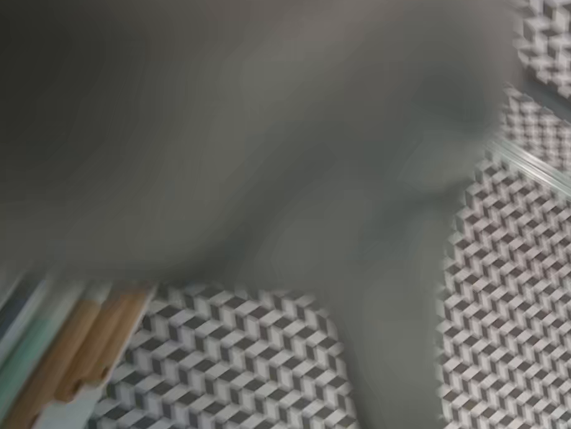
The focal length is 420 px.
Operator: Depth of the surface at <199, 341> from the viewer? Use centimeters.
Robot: Close to 72 cm.
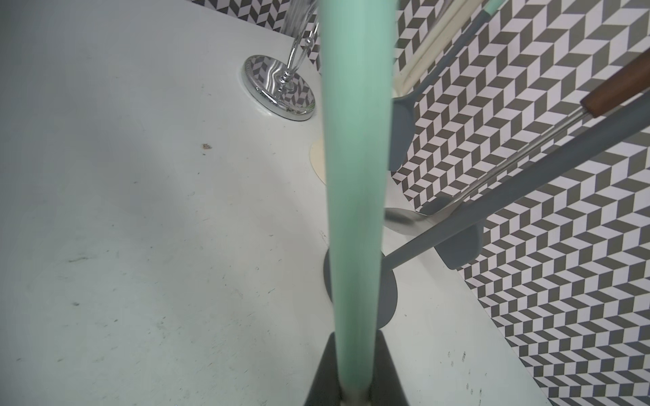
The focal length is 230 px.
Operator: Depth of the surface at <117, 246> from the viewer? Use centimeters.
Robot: Close to 21 cm.
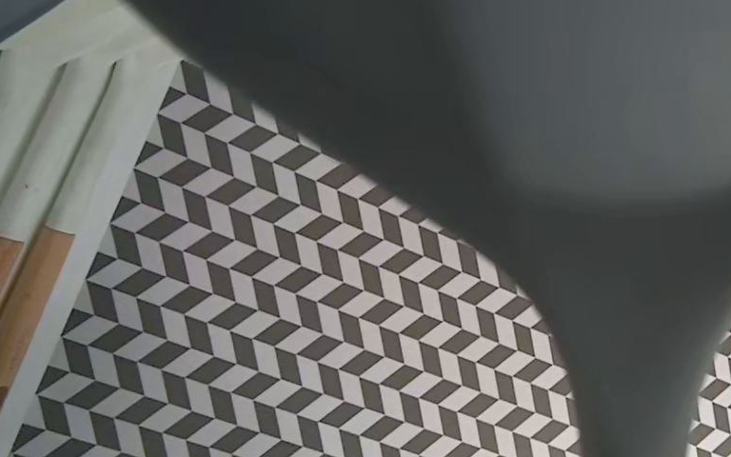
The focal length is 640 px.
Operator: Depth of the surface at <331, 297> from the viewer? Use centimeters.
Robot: Close to 65 cm.
